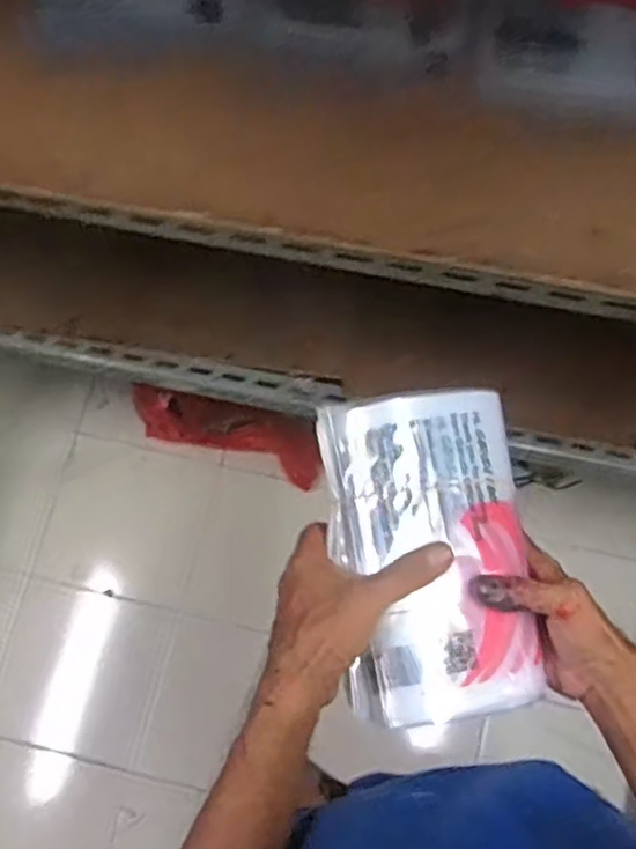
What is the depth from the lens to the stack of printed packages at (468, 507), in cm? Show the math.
Edges: (398, 394), (447, 728)
Real size across the line of sight ~ 21.7 cm
Size in the image = sqrt((447 - 398)**2 + (728 - 394)**2) = 338 px
Focal length ~ 770 px
Depth = focal length * real size / size in the image = 770 * 21.7 / 338 = 49.4 cm
